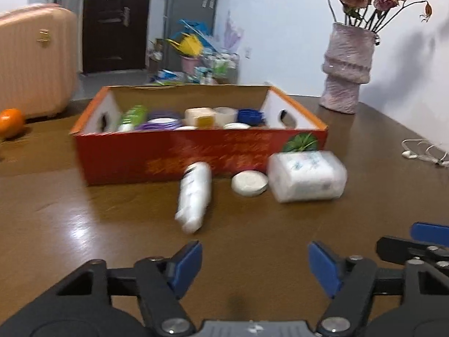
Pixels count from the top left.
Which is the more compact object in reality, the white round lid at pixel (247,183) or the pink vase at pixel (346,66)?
The white round lid
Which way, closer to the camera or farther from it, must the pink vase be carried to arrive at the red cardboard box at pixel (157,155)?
Closer
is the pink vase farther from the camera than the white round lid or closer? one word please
Farther
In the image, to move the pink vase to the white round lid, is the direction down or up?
Down
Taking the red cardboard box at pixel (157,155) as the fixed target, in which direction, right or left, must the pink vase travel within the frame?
Left
